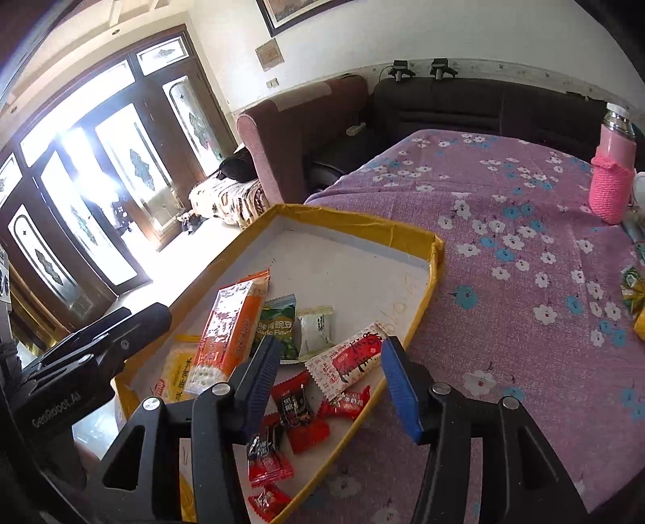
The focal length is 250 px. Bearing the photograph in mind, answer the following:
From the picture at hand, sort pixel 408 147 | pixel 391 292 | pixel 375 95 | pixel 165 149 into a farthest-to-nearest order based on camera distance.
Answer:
1. pixel 165 149
2. pixel 375 95
3. pixel 408 147
4. pixel 391 292

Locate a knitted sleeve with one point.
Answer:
[613,177]

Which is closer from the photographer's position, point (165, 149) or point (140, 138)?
point (140, 138)

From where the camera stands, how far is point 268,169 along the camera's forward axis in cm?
120.5

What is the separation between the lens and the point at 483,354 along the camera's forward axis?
165 mm

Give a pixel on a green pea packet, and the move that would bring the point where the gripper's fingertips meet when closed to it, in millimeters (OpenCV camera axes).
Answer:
(278, 327), offset (-44, 6, 78)

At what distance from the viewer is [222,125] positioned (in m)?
2.56

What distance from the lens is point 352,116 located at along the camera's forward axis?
1374 mm

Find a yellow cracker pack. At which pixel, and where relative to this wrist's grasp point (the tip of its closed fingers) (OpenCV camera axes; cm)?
[177, 363], offset (-15.4, 5.0, 7.7)

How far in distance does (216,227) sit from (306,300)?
2.38m

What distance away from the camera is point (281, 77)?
1.74 m

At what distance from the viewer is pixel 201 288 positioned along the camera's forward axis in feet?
0.87

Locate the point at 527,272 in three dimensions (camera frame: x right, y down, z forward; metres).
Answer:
(0.204, -0.005, 0.195)

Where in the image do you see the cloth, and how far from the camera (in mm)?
(524, 250), 215 mm

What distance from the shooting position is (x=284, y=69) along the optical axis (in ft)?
5.42

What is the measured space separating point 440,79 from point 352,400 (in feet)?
5.16

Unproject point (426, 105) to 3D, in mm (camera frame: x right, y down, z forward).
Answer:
(543, -961, 1060)

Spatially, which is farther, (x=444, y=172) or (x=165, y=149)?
(x=165, y=149)

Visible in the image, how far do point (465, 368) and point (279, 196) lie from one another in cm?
134.1

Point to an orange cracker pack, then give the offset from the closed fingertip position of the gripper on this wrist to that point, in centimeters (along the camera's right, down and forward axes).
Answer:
[232,331], offset (-7.6, 0.5, 5.0)

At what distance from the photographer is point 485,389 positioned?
14.6 centimetres

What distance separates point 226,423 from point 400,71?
1.72 meters

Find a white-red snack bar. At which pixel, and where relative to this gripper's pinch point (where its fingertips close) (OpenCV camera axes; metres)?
[351,359], offset (0.015, 0.025, 0.050)
